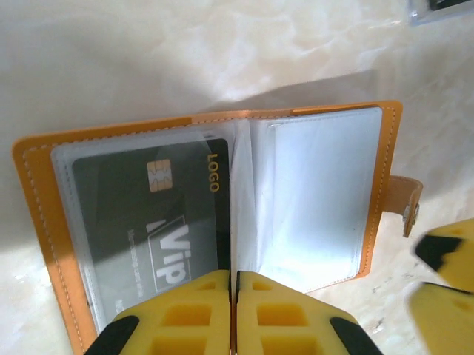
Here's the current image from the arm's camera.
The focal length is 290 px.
Operator: Quick one: in the hand's frame, is the dark grey-black plastic credit card at (148, 229) up or down from the tool line, and how far? Measure in centimeters. Use a full sentence.
Robot: Looking through the wrist camera, the vertical separation between the gripper's forward line and the dark grey-black plastic credit card at (148, 229) is 0.7 centimetres up.
Operator: Quick check: fingertips to the dark grey-black plastic credit card at (148, 229), along the approach axis, how far? Measure in centimeters. Use a full sentence.
Robot: The forward offset of the dark grey-black plastic credit card at (148, 229) from the gripper's fingertips along the approach axis is 2.0 centimetres.
